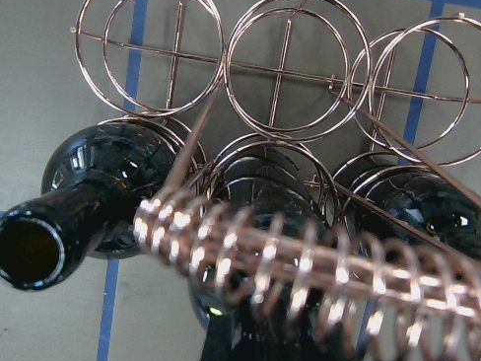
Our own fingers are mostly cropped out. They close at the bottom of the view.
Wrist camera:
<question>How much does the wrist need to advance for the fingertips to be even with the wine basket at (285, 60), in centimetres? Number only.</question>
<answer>22.7</answer>
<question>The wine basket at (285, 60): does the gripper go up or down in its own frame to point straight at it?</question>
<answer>up</answer>
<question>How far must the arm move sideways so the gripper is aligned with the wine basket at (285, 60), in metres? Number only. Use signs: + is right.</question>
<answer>0.025</answer>
